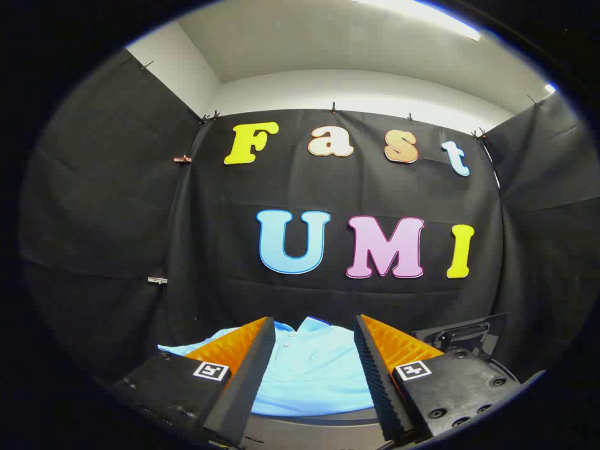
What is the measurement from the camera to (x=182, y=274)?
909 millimetres

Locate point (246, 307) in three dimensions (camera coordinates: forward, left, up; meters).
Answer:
(0.859, 0.262, -0.447)

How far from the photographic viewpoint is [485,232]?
75.8cm

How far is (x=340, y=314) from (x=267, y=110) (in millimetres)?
1438

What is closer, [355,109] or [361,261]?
[361,261]

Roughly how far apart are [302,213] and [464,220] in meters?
0.863

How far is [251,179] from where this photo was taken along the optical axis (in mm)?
992

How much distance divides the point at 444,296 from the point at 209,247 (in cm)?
120.6

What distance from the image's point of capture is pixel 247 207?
960 millimetres

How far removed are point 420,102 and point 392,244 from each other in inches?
51.01

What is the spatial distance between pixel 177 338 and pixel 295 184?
3.925ft

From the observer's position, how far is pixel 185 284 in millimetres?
901

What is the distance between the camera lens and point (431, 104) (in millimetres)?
1027

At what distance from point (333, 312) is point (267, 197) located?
683 millimetres

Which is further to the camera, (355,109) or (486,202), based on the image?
(355,109)

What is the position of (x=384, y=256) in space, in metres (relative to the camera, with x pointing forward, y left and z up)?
(0.816, -0.368, -0.159)

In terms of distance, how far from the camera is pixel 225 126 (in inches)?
43.93

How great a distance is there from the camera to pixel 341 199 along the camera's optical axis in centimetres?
90.8

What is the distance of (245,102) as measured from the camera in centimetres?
119.0

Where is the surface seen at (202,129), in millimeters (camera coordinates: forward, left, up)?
(1131, 697, 758)

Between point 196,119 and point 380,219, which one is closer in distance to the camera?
point 380,219
